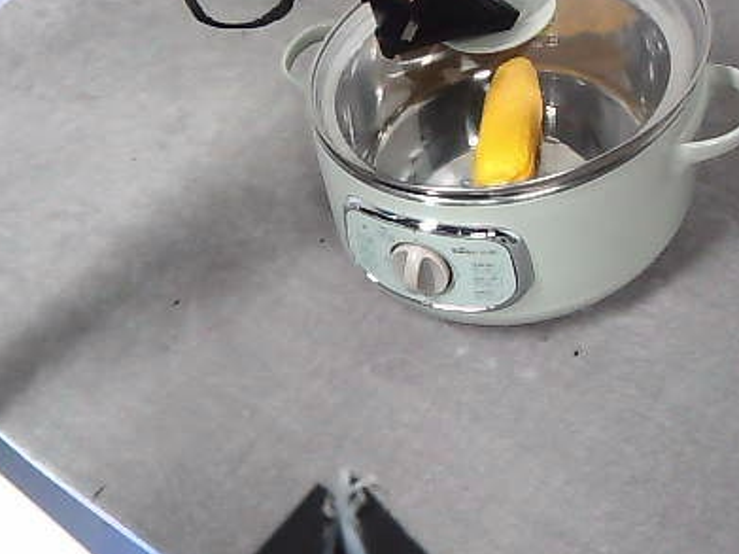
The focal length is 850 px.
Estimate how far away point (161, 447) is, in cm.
58.4
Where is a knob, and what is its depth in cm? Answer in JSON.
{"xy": [422, 267], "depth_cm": 51.2}
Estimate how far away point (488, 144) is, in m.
0.534
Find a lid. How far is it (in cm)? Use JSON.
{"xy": [620, 53], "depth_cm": 55.1}
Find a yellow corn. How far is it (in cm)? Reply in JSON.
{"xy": [511, 125], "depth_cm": 53.5}
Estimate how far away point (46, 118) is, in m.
0.821
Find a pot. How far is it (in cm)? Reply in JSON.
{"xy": [524, 252], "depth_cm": 49.1}
